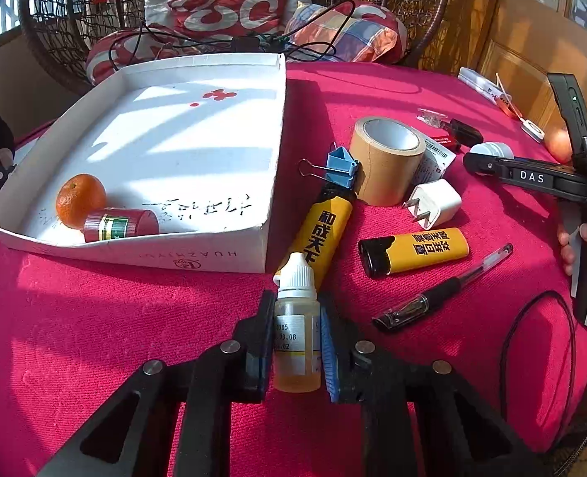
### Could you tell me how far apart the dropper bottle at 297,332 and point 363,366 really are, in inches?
Straight line: 1.2 inches.

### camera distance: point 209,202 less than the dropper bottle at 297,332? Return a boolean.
false

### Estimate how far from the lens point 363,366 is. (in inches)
Its depth is about 2.7 inches.

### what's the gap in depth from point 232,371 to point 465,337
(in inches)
Around 2.0 inches, I think.

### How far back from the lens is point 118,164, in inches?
Looks like 7.0 inches.

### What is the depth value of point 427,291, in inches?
Approximately 5.0 inches.

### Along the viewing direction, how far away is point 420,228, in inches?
Looks like 6.4 inches.

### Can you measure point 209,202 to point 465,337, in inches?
I'd say 7.2 inches.

